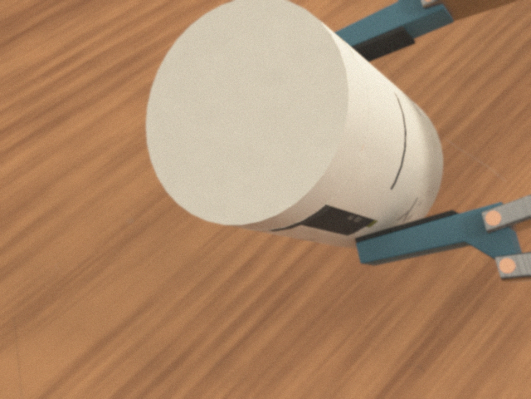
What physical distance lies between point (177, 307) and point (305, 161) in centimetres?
24.2

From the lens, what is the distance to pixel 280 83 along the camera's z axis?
0.630 ft

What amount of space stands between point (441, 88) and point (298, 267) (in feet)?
0.615

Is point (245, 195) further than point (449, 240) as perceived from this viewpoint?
No

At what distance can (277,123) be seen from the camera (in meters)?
0.191

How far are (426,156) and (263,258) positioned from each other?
0.198 metres

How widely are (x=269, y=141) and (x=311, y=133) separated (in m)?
0.012

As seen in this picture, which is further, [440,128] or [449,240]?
[440,128]

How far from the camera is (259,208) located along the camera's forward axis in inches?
7.49

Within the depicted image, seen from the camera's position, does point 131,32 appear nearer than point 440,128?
No

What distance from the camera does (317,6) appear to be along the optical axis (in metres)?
0.574

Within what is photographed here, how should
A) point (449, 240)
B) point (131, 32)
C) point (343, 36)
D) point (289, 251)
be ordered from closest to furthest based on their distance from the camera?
point (449, 240)
point (343, 36)
point (289, 251)
point (131, 32)

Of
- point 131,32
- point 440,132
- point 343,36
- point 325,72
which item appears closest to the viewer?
point 325,72

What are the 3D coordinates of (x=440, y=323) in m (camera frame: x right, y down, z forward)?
(0.100, 0.070, 0.406)

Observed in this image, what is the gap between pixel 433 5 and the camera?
0.239 metres

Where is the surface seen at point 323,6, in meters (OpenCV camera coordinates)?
(0.047, -0.155, 0.574)

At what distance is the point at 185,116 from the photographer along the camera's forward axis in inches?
8.09

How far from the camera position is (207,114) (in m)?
0.202

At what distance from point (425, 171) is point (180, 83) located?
92mm

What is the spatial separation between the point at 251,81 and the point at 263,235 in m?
0.249

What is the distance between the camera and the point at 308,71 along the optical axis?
18.9 cm

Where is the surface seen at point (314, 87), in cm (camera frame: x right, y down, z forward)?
(1.3, -2.9, 18.7)

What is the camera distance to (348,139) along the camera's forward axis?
0.185 m
